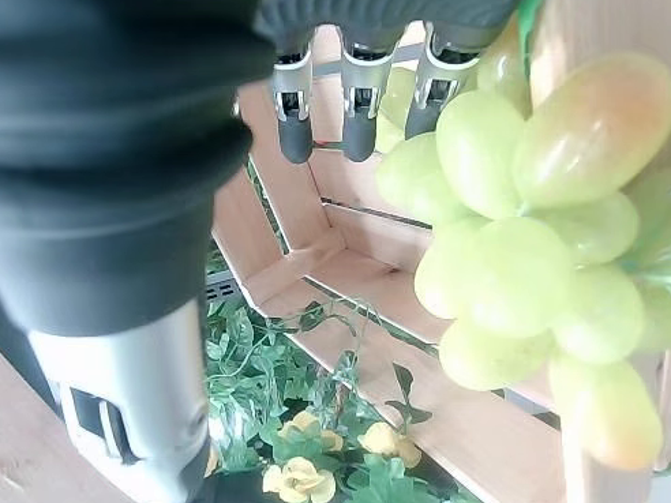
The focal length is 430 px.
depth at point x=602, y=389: 9.7 centimeters
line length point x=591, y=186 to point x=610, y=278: 2.1 centimeters
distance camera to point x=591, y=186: 8.3 centimeters
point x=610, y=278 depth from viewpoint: 9.2 centimeters
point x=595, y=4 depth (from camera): 8.9 centimeters
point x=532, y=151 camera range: 8.7 centimeters
